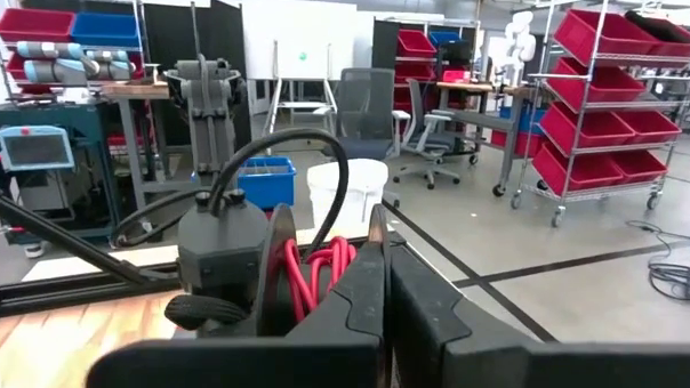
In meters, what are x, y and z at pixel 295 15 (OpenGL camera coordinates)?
(-0.588, 2.122, -4.404)

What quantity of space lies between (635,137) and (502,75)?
3.839 ft

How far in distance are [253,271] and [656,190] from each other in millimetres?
4140

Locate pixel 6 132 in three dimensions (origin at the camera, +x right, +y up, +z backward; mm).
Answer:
(-1707, 308, -1875)

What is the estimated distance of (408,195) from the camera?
3.432m

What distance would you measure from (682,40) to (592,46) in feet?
2.841

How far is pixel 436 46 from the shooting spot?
15.515ft

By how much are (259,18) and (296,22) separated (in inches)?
16.92

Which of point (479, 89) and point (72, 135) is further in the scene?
point (479, 89)

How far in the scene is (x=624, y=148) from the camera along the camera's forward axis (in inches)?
114.91

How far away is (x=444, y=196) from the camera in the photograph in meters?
3.458

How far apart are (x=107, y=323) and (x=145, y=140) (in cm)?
232.4

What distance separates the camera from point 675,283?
210.0 centimetres

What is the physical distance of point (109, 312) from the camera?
59.8 cm

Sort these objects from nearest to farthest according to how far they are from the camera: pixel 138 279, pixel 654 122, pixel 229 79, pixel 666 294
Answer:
pixel 229 79, pixel 138 279, pixel 666 294, pixel 654 122

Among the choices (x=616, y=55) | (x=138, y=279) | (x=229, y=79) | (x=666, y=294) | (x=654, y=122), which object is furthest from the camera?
(x=654, y=122)

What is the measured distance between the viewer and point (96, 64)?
237.0 cm

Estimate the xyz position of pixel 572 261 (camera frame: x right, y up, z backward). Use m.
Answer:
(1.472, -0.439, -2.343)

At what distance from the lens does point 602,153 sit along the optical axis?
2.978 m

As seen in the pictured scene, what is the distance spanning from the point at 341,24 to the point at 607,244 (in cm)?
372.6

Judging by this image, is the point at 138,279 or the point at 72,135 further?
the point at 72,135

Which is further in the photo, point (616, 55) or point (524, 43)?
point (524, 43)

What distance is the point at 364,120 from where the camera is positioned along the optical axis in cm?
316.2
